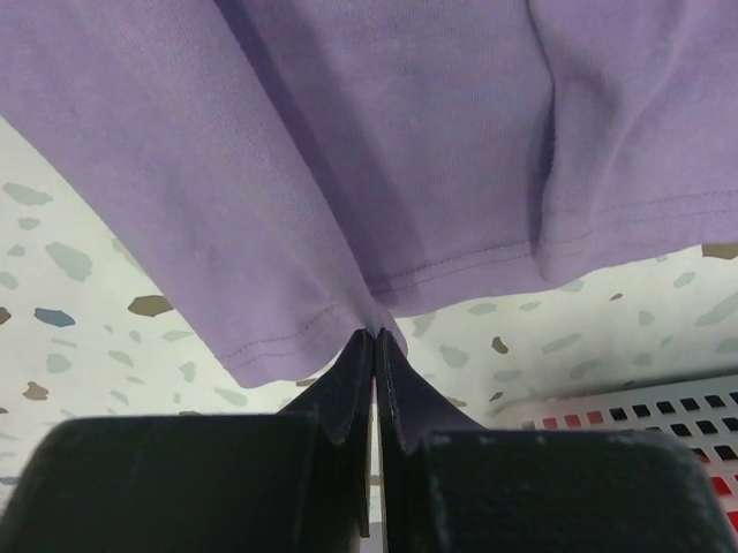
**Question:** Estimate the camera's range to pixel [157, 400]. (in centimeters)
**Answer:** It's 24.4 centimeters away.

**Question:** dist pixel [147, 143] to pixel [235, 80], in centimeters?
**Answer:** About 4.7 centimeters, straight-line.

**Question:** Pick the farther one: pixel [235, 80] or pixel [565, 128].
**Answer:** That would be pixel [565, 128].

